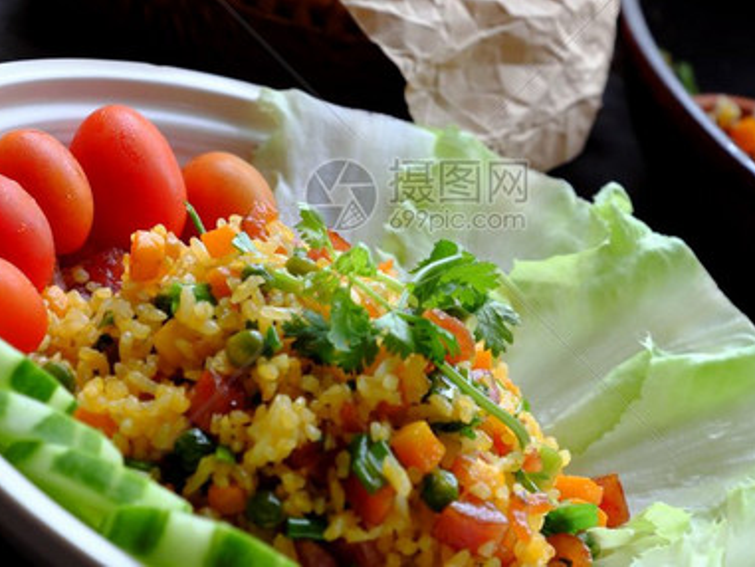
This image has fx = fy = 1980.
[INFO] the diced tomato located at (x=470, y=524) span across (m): 0.013
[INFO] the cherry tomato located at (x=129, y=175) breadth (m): 0.025
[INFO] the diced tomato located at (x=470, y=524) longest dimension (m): 0.019
